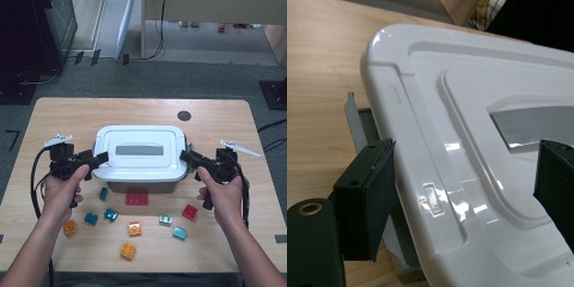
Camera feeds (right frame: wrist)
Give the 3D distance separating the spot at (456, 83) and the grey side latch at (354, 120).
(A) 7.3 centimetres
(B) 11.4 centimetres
A
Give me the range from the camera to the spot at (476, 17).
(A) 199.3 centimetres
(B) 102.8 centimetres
A
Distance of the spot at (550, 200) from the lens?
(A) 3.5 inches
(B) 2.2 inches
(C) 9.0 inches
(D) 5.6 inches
A
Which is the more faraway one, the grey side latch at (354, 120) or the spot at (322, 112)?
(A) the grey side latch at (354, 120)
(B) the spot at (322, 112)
B
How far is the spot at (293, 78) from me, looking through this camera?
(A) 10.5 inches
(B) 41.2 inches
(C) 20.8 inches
A
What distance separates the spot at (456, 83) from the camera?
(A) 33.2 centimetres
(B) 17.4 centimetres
B
